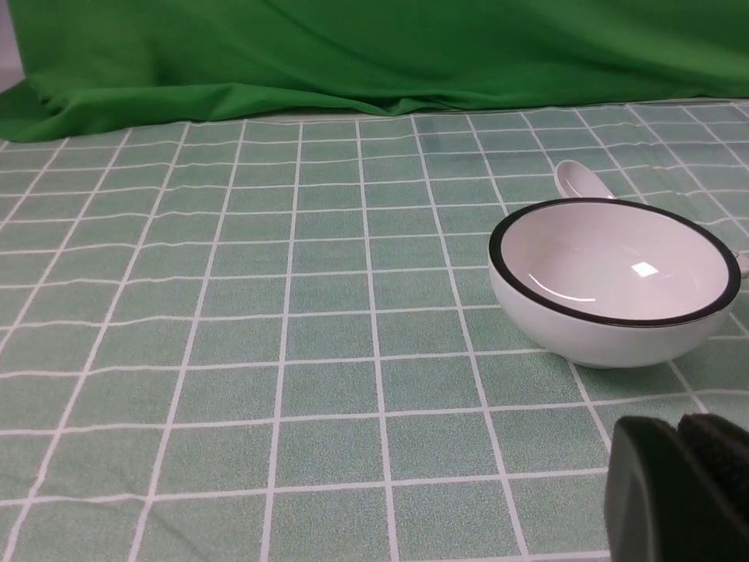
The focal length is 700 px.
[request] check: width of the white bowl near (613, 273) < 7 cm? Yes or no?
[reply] no
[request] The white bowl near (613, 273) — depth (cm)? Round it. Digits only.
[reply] 36
